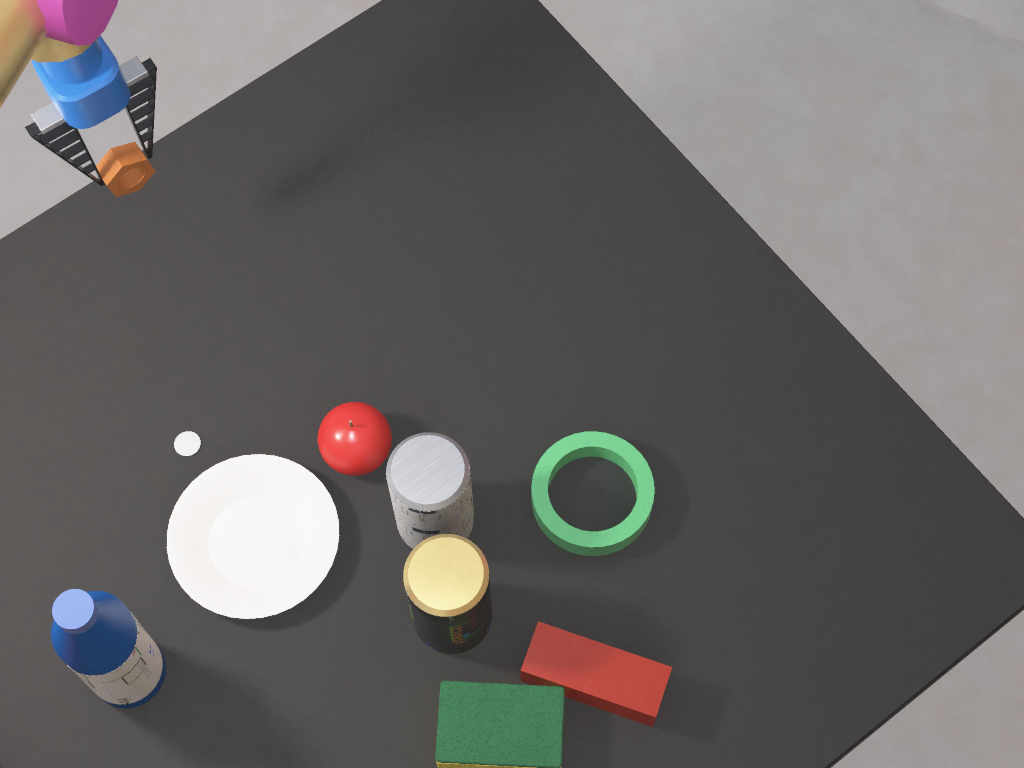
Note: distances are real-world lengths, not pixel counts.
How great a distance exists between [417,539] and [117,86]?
433 millimetres

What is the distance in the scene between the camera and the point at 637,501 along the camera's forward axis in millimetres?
1430

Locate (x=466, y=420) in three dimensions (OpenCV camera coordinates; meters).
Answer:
(-0.040, 0.032, 1.487)

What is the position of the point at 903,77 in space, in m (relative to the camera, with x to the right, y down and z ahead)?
(0.593, -0.465, 2.585)

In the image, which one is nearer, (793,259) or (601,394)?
(601,394)

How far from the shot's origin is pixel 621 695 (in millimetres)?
1353

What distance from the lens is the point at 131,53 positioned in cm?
261.5

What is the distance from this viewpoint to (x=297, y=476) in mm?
1449

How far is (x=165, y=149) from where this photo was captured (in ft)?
5.243

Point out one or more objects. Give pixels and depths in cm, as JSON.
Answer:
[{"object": "can", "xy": [430, 488], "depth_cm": 133.2}, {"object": "block", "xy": [596, 673], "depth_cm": 136.0}]

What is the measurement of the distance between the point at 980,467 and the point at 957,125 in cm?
54.6

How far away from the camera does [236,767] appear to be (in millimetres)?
1369

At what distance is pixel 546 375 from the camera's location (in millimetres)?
1503

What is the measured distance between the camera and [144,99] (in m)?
1.324

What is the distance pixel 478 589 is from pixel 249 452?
0.285m

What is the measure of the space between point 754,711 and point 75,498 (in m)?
0.600

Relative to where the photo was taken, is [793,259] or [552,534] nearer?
[552,534]

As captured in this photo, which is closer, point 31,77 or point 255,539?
point 255,539
